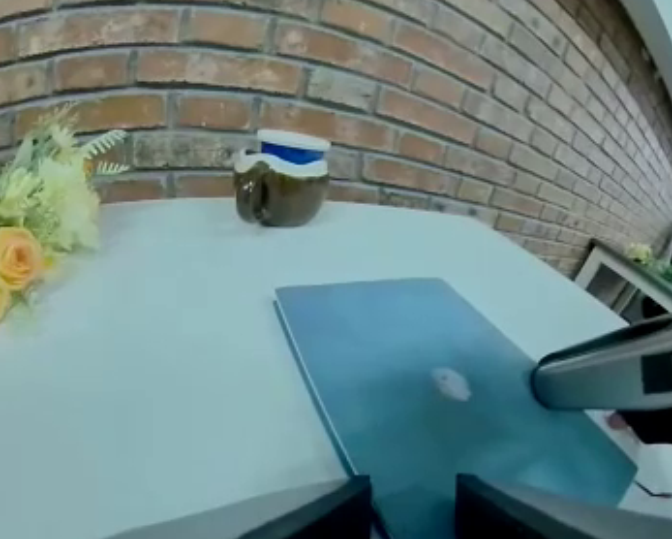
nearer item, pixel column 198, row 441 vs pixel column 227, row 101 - Pixel column 198, row 441.
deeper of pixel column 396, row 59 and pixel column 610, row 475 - Pixel column 396, row 59.
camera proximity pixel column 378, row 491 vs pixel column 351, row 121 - Pixel column 378, row 491.
